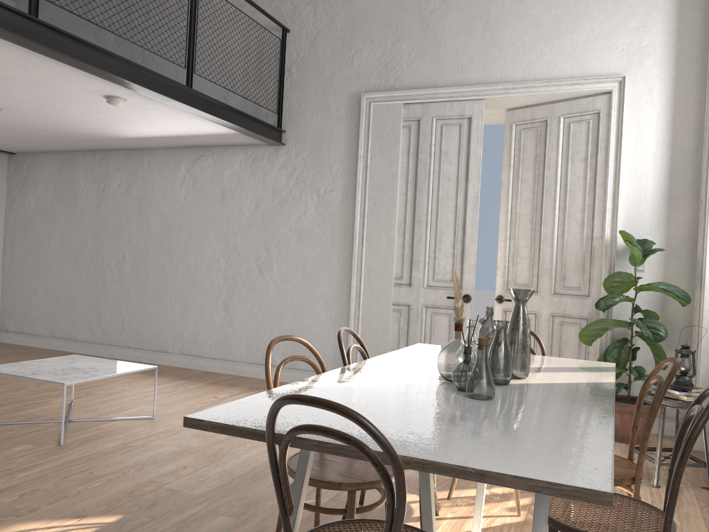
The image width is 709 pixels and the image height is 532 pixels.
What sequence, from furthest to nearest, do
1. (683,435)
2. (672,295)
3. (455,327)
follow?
(672,295) > (455,327) > (683,435)

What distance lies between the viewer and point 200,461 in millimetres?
3699

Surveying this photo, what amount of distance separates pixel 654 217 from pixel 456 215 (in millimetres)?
1657

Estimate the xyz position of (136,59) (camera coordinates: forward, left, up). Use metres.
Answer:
(7.21, 2.57, 2.48)

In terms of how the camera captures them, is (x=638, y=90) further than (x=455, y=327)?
Yes

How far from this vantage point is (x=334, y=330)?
6.15 m

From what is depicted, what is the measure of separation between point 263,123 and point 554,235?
9.74 feet

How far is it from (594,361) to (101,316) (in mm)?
5931

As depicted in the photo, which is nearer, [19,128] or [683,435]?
[683,435]

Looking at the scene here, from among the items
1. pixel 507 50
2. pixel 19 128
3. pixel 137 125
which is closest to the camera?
pixel 507 50

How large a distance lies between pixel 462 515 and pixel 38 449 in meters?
2.57

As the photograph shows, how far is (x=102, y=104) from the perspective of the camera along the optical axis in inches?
202

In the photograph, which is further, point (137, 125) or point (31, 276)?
point (31, 276)

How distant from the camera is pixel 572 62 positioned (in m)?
5.30

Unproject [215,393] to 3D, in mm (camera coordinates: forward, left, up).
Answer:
(5630, 1273, -1116)

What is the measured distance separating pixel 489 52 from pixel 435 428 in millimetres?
4669

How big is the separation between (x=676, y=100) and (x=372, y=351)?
3408 mm

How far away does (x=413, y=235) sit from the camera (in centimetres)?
588

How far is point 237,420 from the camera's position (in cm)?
168

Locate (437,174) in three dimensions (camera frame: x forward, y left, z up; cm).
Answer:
(579, -79, 91)

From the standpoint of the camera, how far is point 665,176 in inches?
197

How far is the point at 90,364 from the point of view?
14.9ft

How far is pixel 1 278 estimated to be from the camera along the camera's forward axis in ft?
26.4
